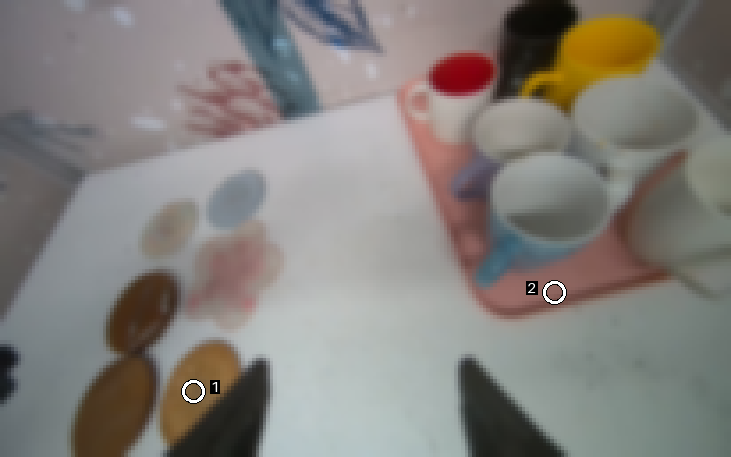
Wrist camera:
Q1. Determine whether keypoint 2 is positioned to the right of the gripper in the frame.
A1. yes

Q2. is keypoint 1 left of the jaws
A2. yes

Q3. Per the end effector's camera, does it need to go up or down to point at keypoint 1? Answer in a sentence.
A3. It's down.

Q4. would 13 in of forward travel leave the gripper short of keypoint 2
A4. no

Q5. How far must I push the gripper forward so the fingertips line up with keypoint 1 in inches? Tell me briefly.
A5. 5.2 in in the pointing direction.

